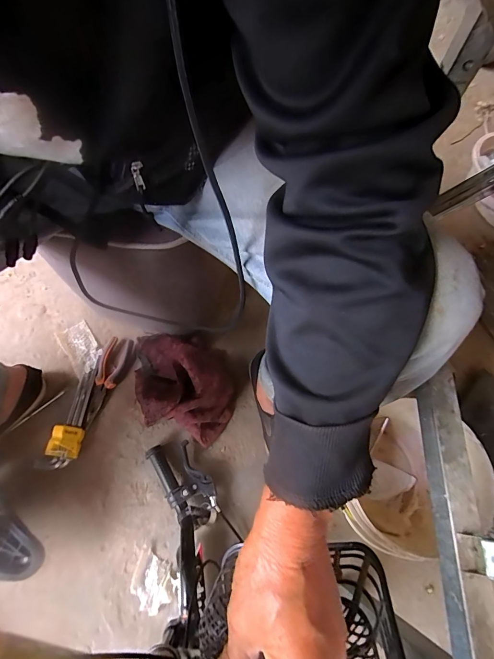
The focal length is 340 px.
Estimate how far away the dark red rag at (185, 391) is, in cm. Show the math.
Endpoints: (199, 336), (200, 445)
True size ≈ 20.5 cm
Size in the image = √((200 − 199)² + (445 − 336)²) = 109 px
Distance from the camera = focal length × true size / size in the image = 340 × 20.5 / 109 = 63.9 cm
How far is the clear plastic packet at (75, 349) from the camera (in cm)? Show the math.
Endpoints: (57, 331), (82, 376)
True size ≈ 11.1 cm
Size in the image = √((82 − 57)² + (376 − 331)²) = 51 px
Distance from the camera = focal length × true size / size in the image = 340 × 11.1 / 51 = 74.0 cm
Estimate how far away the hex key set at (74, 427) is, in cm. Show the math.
Endpoints: (91, 368), (57, 468)
True size ≈ 20.2 cm
Size in the image = √((91 − 57)² + (468 − 368)²) = 106 px
Distance from the camera = focal length × true size / size in the image = 340 × 20.2 / 106 = 64.8 cm
